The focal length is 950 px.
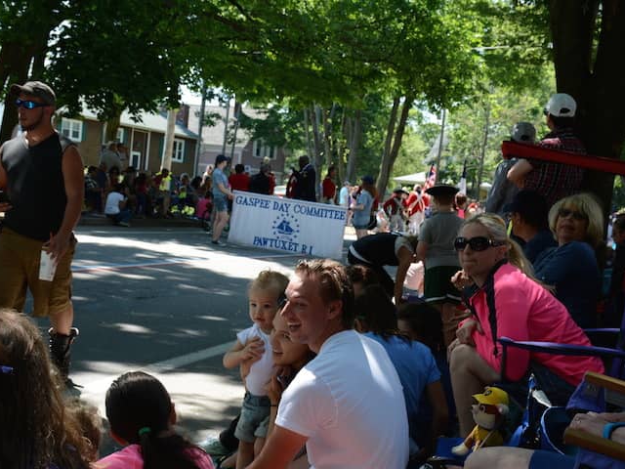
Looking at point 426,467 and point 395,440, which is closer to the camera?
point 395,440

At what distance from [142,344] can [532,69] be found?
22485 millimetres

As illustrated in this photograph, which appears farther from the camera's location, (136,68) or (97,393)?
(136,68)

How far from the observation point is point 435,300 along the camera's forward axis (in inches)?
291

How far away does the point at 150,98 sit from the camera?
72.3ft

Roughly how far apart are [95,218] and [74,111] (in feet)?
8.60

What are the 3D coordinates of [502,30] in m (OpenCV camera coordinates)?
(5.05, -5.41, 25.26)

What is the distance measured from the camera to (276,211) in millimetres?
20197

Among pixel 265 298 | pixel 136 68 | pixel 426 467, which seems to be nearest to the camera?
pixel 426 467

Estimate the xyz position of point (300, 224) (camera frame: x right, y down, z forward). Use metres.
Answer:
(-0.26, -0.21, 19.96)

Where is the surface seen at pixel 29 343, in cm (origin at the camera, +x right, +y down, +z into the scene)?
(-81, 31, 274)

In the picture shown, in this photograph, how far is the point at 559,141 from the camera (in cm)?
709

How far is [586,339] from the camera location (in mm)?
4731

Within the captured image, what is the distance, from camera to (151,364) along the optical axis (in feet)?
24.2

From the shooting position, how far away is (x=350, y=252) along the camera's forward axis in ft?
27.7

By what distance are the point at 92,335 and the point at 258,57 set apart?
19232mm

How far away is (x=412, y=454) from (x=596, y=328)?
1643mm

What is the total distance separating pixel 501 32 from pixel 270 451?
23.7 metres

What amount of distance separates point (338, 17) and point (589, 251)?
20.9m

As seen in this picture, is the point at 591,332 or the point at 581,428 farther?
the point at 591,332

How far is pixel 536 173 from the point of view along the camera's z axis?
7.34 metres

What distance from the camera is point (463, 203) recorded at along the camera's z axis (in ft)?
73.1

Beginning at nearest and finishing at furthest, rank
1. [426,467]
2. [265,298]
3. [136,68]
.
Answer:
[426,467], [265,298], [136,68]
